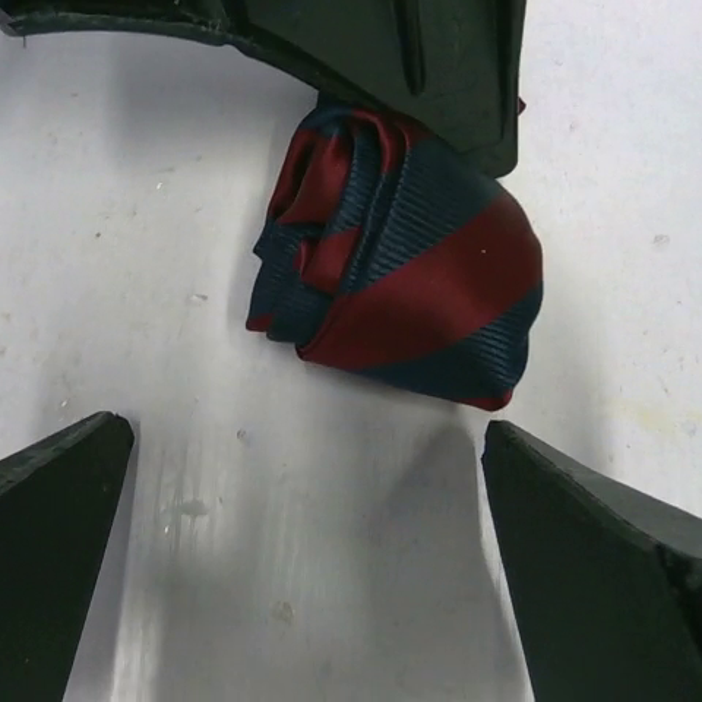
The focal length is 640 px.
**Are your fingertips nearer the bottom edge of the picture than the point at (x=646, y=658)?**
no

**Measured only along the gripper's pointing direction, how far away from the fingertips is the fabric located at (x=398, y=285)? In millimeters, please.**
15

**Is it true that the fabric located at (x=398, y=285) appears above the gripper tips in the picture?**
yes

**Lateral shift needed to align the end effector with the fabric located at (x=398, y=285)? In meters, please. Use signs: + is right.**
+0.021

